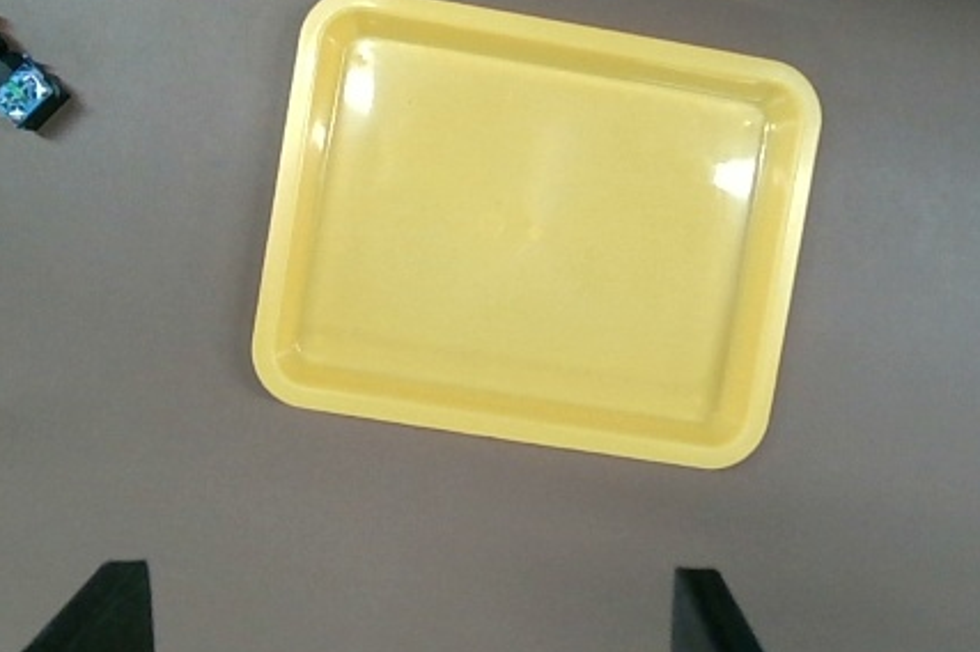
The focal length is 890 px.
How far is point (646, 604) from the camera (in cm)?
60.2
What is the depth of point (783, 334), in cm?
57.9
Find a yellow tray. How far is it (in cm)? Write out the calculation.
Pixel: (338, 79)
Opposite edges: (275, 187), (795, 277)
Size in the image = √((795 - 275)² + (277 - 187)²) = 528 px
Actual size ≈ 33.8 cm
Depth = focal length · actual size / size in the image = 890 · 33.8 / 528 = 57.0 cm
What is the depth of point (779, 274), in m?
0.576
